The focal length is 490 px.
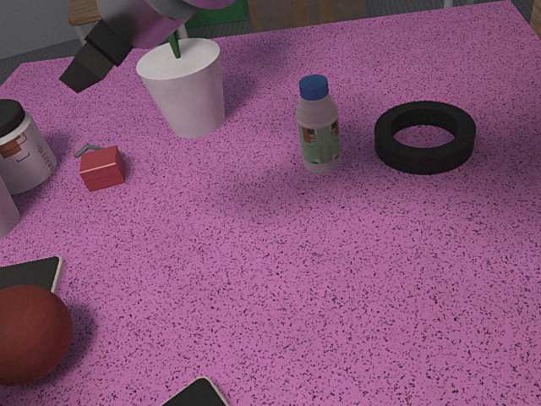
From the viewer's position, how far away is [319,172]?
0.555 metres

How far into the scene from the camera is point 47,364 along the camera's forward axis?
0.395 metres

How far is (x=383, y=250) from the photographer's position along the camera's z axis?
460 millimetres

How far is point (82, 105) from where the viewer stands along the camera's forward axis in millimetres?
773

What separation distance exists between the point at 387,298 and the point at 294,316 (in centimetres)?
8.2

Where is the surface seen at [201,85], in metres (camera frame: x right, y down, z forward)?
(-0.084, -0.143, 0.597)

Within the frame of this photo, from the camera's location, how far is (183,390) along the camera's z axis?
15.05 inches

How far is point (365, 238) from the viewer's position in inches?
18.72

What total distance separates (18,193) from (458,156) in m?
0.528

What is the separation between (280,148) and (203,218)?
5.49 inches

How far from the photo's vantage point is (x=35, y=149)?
0.607 meters

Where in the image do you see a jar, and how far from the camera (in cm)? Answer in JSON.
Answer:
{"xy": [11, 143], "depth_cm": 57.9}

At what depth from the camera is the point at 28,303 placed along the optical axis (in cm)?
39.2

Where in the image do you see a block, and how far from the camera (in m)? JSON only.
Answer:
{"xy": [102, 168], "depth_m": 0.584}

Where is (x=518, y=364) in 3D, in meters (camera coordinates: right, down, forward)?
(0.185, 0.120, 0.361)

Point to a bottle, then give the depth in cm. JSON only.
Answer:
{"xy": [318, 126], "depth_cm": 51.1}

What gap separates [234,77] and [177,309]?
427mm
